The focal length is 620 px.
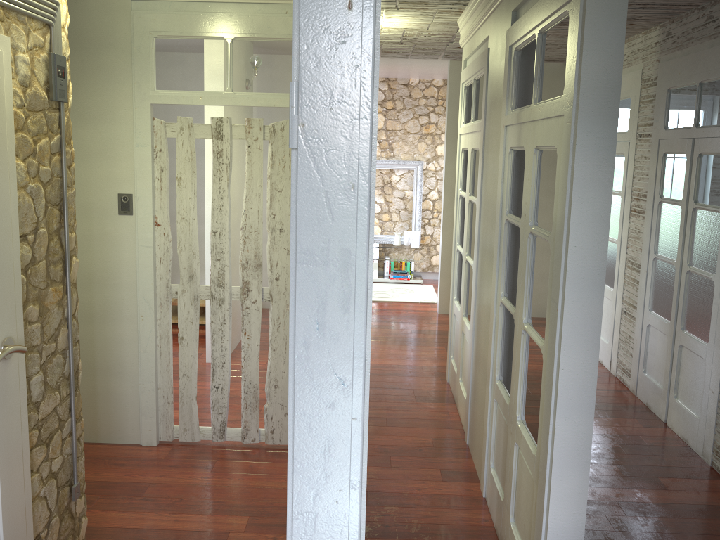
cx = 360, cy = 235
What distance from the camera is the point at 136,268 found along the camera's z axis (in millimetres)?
3898

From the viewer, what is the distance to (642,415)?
473cm

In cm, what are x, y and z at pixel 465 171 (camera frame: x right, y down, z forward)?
(86, -52, 508)

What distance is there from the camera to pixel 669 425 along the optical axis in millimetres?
4523

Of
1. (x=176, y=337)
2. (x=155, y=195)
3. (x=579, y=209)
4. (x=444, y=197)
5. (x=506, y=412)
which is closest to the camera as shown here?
(x=579, y=209)

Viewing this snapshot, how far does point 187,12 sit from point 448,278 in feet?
15.4

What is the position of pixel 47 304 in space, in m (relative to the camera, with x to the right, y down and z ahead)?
(-1.24, 0.28, 2.47)

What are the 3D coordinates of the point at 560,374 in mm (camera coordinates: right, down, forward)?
(716, 498, 2228)

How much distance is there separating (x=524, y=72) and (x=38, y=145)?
232cm

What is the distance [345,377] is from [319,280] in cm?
16

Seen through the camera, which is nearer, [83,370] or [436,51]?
[83,370]

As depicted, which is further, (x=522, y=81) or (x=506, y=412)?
(x=522, y=81)

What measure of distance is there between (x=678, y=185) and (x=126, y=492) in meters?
4.18

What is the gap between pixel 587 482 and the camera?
7.48 ft

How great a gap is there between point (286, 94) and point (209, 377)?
2693mm

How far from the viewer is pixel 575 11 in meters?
2.14

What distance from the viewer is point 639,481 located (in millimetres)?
3765

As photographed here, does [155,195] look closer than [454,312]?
Yes

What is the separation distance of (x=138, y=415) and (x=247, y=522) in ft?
3.95

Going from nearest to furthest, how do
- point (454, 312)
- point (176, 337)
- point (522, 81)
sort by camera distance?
1. point (522, 81)
2. point (454, 312)
3. point (176, 337)

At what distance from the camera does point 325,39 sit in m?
0.93

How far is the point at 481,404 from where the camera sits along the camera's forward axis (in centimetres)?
374

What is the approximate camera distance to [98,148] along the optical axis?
380cm
